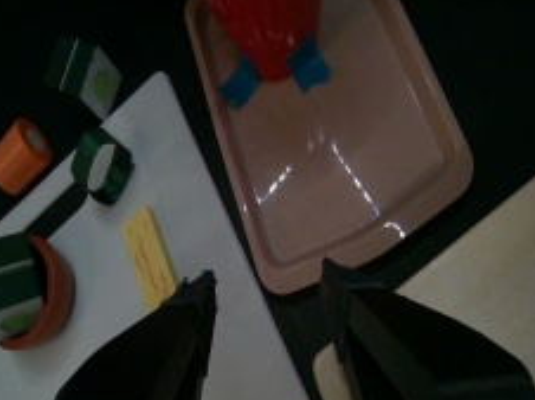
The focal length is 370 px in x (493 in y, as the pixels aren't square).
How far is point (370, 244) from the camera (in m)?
0.237
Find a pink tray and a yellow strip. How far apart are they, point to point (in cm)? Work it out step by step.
Pink tray: at (396, 162), depth ≈ 24.9 cm
Yellow strip: at (150, 256), depth ≈ 27.9 cm
Gap in the image plane ≈ 18.0 cm
Depth gap = 27.9 - 24.9 = 3.0 cm
Straight-line distance = √(gap in the image plane² + depth gap²) = √(18.0² + 3.0²) = 18.2 cm
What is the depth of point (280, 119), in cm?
28.1
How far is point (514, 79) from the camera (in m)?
0.238
